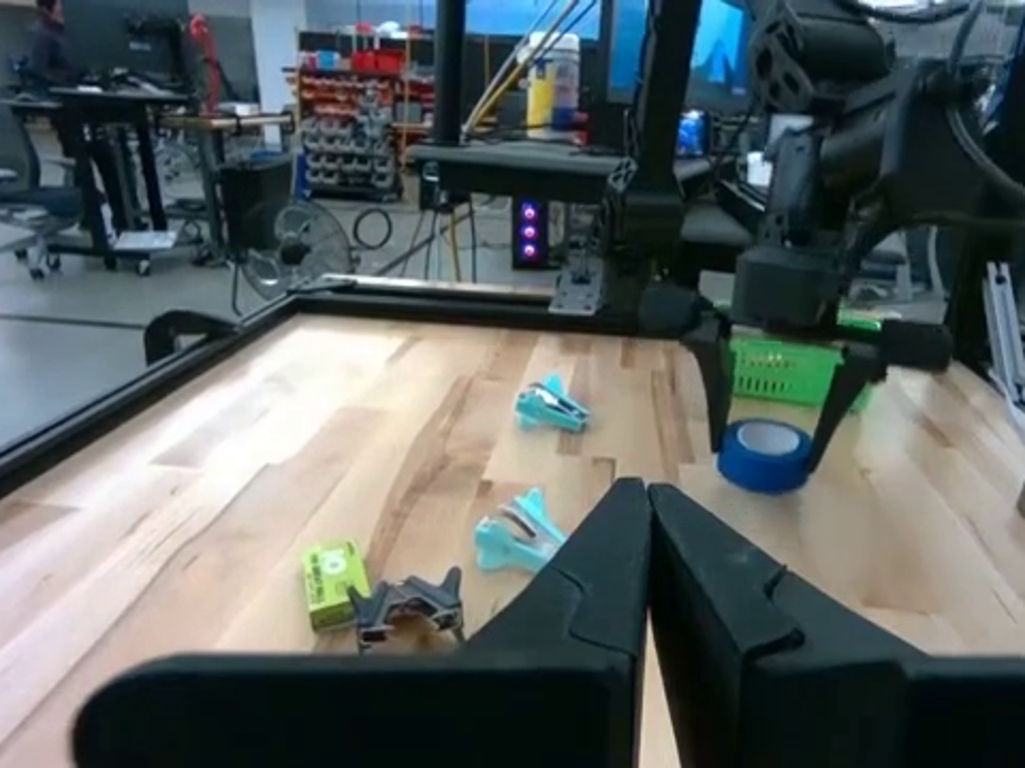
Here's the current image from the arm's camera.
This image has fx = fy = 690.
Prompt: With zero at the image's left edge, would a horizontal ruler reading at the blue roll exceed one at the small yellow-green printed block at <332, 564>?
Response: yes

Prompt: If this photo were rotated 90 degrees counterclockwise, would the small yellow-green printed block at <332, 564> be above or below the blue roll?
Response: below

